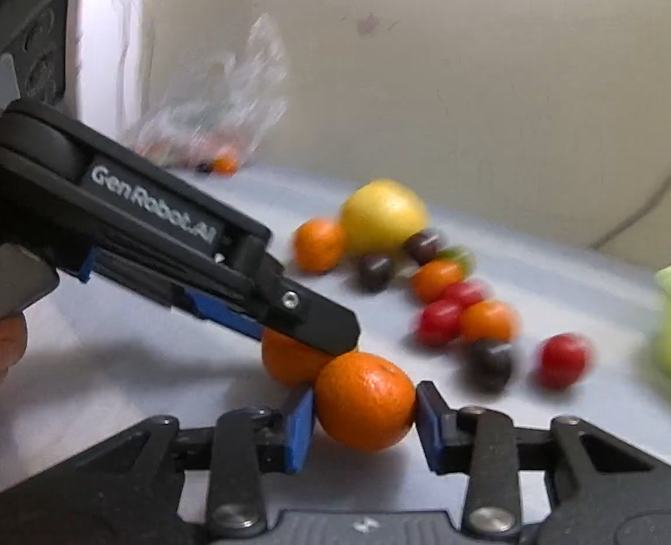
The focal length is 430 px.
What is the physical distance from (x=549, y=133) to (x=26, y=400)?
1.675ft

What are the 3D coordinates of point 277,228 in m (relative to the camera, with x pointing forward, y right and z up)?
(0.402, -0.054, 0.041)

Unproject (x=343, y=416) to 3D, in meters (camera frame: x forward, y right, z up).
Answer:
(0.121, 0.002, -0.042)

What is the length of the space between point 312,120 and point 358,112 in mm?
78

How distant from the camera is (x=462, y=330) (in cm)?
22.6

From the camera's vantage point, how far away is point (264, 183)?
554mm

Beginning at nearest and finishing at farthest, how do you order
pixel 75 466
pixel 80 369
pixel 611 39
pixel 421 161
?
pixel 75 466 → pixel 80 369 → pixel 611 39 → pixel 421 161

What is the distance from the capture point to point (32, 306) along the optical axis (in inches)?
10.15

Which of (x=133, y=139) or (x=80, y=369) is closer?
(x=80, y=369)

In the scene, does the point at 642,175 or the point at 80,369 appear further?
the point at 642,175

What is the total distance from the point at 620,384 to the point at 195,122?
594 millimetres

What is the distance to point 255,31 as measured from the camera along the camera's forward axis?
1.893 feet

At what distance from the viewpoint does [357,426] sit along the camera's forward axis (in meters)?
0.120

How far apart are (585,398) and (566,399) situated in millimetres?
12

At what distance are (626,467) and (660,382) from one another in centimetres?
19.9

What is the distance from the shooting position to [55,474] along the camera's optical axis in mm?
59

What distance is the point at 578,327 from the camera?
0.846 feet

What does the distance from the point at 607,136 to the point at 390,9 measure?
0.302m

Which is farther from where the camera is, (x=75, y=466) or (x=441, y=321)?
(x=441, y=321)

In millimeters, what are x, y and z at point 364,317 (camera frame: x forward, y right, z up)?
(263, 18, -27)

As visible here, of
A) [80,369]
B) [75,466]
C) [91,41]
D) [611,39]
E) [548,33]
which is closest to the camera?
[75,466]

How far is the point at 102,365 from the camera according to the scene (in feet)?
0.688

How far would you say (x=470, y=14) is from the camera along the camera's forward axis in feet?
1.375
